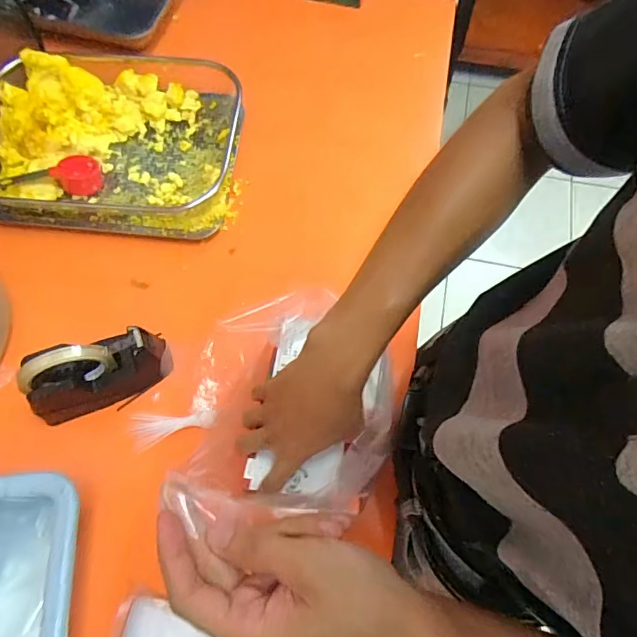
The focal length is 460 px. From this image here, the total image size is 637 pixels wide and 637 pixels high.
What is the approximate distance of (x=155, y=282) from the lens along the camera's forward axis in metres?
0.62

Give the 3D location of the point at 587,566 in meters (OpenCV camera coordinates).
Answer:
(0.134, 0.124, 0.228)

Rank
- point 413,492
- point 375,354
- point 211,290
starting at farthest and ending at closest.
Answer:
point 211,290, point 413,492, point 375,354

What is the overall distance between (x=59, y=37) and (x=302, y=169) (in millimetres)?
478

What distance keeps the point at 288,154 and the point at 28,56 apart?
1.312 feet

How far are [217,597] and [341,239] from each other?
589mm

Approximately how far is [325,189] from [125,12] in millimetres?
530

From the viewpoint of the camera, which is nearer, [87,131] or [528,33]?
[87,131]

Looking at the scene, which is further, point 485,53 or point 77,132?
point 485,53

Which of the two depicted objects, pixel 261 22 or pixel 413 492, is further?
pixel 261 22

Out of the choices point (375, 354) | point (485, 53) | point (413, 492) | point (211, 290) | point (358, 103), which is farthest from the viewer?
point (485, 53)

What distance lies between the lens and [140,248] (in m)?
0.63

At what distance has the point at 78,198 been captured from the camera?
0.65 metres

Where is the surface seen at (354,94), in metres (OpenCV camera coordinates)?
(0.060, -0.384, 0.797)

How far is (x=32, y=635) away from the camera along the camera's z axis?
15.62 inches

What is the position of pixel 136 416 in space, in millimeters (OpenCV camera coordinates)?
(-216, 117, 539)

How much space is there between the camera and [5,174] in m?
0.63

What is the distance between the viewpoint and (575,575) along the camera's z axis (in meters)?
0.23

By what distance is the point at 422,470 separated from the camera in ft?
1.22

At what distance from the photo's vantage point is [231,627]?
22.4 cm

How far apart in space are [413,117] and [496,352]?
0.63 m

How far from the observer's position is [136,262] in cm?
62.5

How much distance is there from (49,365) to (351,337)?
1.082 ft
